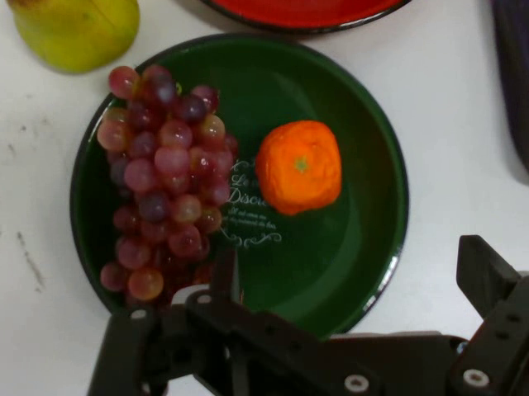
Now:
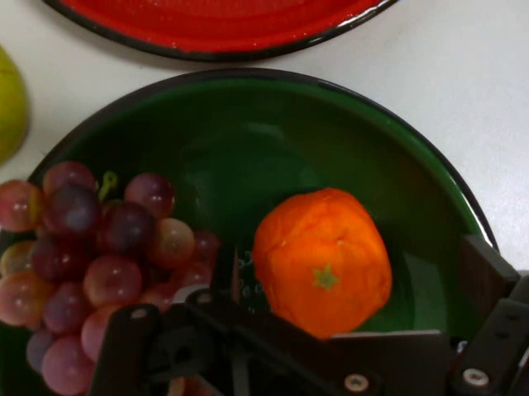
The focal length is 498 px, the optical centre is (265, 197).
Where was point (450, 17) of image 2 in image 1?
[411, 42]
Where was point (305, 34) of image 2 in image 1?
[319, 25]
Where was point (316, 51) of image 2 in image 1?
[325, 43]
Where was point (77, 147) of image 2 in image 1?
[165, 60]
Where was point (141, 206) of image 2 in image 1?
[200, 100]
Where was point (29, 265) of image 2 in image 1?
[122, 120]
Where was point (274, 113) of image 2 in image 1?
[290, 71]
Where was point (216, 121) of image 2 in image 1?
[253, 68]
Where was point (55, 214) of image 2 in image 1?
[150, 89]
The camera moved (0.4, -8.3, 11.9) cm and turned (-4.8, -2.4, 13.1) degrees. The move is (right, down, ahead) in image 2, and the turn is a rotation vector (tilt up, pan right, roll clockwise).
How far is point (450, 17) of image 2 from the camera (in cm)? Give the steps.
Same point in image 1: (411, 42)
Lens distortion: small
Corrected for the turn = (411, 42) rotated by (4.8, 2.4, -13.1) degrees = (393, -40)
Parallax in x = 393 - 450 = -57 px
Pixels from centre = 393 - 265 = 128 px
Depth = (focal length · move right - pixels from centre · move ahead) / parallax = (498 · 0.4 - 128 · 11.9) / (-57) = (199.2 - 1523.2) / (-57) = -1324 / (-57) = 23.2 cm
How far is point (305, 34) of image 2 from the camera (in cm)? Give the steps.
Same point in image 1: (319, 25)
Lens distortion: small
Corrected for the turn = (319, 25) rotated by (4.8, 2.4, -13.1) degrees = (295, -34)
Parallax in y = -34 - 34 = -68 px
Pixels from centre = -34 - 197 = -231 px
Depth = (focal length · move down - pixels from centre · move ahead) / parallax = (498 · (-8.3) - (-231) · 11.9) / (-68) = (-4133.4 - (-2748.9)) / (-68) = -1384.5 / (-68) = 20.4 cm
